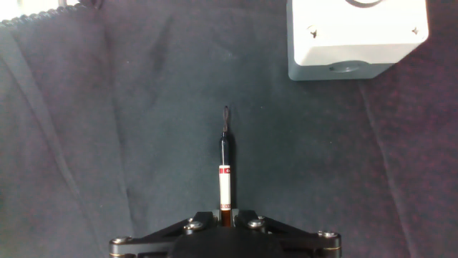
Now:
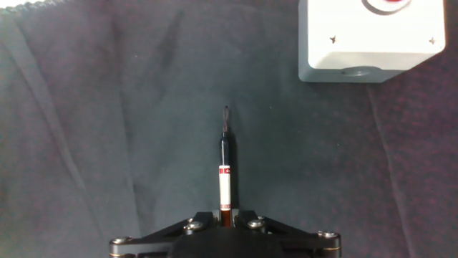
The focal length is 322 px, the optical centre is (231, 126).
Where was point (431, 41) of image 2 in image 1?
[414, 31]
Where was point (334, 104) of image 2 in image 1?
[326, 102]
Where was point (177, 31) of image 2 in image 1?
[167, 36]
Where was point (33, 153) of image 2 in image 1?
[30, 160]
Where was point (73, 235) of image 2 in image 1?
[68, 241]
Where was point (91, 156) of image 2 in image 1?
[85, 162]
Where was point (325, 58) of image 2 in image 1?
[309, 53]
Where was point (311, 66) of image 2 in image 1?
[297, 63]
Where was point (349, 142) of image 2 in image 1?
[343, 139]
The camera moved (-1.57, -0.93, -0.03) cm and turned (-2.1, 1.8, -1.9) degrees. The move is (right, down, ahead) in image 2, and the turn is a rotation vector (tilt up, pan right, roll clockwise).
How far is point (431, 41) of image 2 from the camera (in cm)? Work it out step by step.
Same point in image 1: (414, 31)
Lens distortion: small
Without the rotation = (414, 31) rotated by (2.1, -1.8, 1.9) degrees = (406, 26)
Shift in x = 406 - 431 = -25 px
Pixels from centre = 406 - 231 = 175 px
Depth = (focal length * move right - pixels from centre * move ahead) / shift = (322 * (-1.57) - 175 * (-0.03)) / (-25) = (-505.54 - (-5.25)) / (-25) = -500.29 / (-25) = 20.0 cm
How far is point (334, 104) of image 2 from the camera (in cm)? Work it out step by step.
Same point in image 1: (326, 102)
Lens distortion: small
Without the rotation = (326, 102) rotated by (2.1, -1.8, 1.9) degrees = (316, 93)
Shift in x = 316 - 334 = -18 px
Pixels from centre = 316 - 231 = 85 px
Depth = (focal length * move right - pixels from centre * move ahead) / shift = (322 * (-1.57) - 85 * (-0.03)) / (-18) = (-505.54 - (-2.55)) / (-18) = -502.99 / (-18) = 27.9 cm
